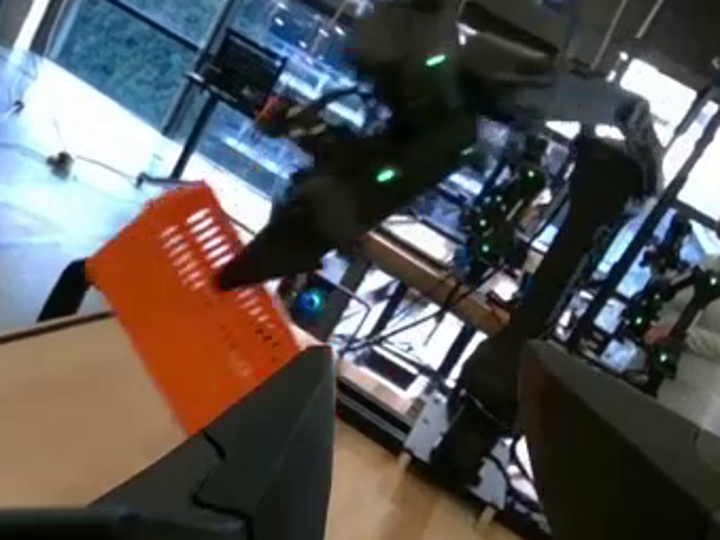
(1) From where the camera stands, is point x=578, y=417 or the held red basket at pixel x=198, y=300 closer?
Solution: point x=578, y=417
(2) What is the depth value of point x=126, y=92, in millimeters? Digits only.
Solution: 4721
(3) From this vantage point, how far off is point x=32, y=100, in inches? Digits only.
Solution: 182.9
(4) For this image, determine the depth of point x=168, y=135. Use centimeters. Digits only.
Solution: 467.4
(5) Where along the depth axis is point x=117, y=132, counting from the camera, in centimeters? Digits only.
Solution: 473.6
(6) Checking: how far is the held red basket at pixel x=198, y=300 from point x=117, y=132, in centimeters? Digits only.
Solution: 464.6
